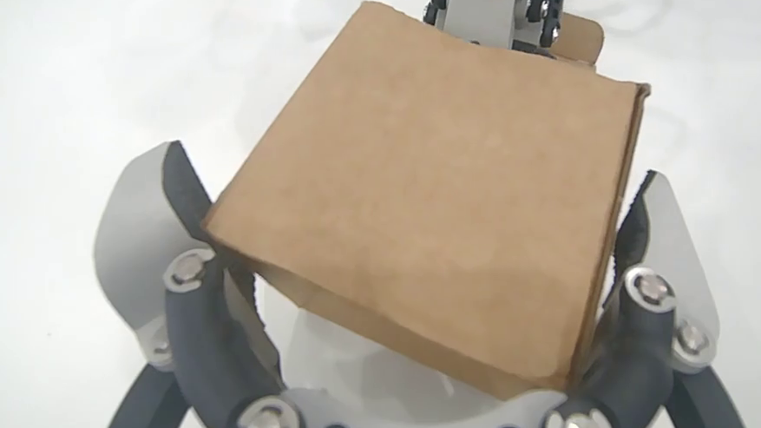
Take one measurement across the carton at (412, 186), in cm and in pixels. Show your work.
True span ≈ 8.4 cm
Edges: (263, 136), (607, 253)
Apparent span = sqrt((607 - 263)^2 + (253 - 136)^2) = 363 px
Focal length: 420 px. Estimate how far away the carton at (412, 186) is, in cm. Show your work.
Depth = focal length * true span / apparent span = 420 * 8.4 / 363 = 9.7 cm
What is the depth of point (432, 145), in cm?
9.9
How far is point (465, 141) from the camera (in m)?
0.100
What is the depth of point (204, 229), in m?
0.089
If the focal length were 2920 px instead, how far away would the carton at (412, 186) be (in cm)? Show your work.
Depth = focal length * true span / apparent span = 2920 * 8.4 / 363 = 67.6 cm
